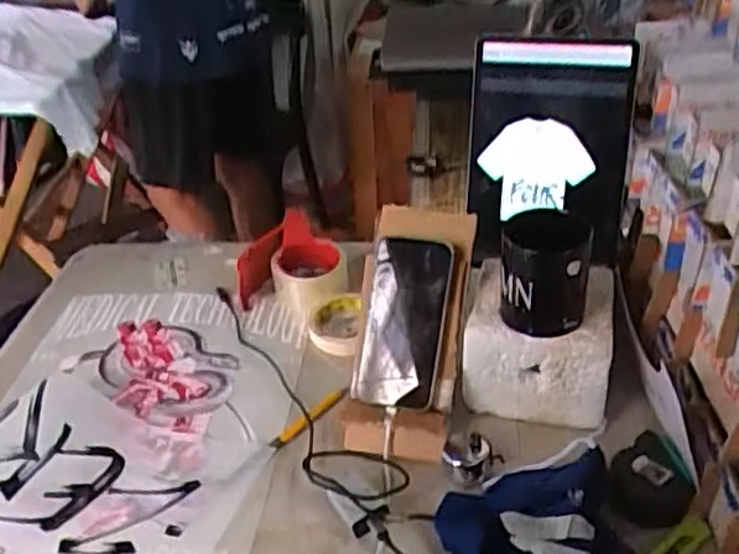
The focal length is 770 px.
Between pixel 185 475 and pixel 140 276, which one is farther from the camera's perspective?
pixel 140 276

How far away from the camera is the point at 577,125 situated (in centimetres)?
83.7

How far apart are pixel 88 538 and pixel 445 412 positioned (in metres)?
0.356

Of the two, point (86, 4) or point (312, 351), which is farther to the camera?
point (86, 4)

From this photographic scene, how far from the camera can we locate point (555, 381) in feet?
2.483

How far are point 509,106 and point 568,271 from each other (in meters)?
0.226

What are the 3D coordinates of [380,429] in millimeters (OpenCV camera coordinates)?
(11, 152, 767)

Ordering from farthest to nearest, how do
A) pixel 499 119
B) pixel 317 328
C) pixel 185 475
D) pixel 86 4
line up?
pixel 86 4, pixel 317 328, pixel 499 119, pixel 185 475

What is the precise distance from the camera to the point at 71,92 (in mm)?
1673

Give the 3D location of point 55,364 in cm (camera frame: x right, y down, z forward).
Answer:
(-36.5, 10.1, 90.4)

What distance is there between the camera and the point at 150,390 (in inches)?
35.08

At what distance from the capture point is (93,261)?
1.131 meters

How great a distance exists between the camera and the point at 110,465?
782 millimetres

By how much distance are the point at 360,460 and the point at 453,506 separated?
0.123 metres

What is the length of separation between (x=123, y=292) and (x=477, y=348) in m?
0.547

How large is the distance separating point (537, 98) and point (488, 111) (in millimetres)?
58

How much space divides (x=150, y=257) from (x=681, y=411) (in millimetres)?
728

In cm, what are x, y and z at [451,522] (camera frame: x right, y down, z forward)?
(7.2, 21.6, 67.6)

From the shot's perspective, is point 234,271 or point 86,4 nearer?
point 234,271

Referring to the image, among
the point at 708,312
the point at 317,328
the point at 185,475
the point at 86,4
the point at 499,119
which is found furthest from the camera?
the point at 86,4

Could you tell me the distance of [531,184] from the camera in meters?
0.837

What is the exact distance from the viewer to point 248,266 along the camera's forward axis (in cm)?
106.2

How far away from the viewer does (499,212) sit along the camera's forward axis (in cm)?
87.4
